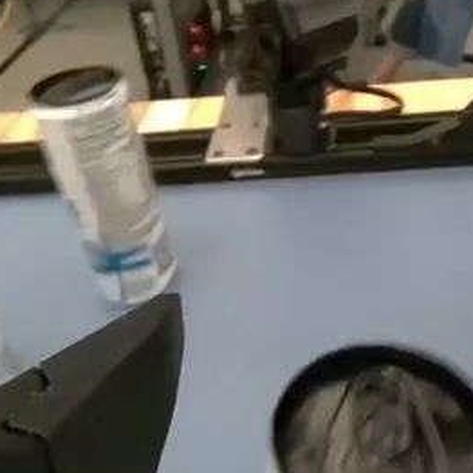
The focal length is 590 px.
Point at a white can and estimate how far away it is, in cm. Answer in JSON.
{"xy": [92, 143], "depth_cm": 33.5}
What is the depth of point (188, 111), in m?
0.630
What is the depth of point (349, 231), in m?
0.470
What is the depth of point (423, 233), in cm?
45.8
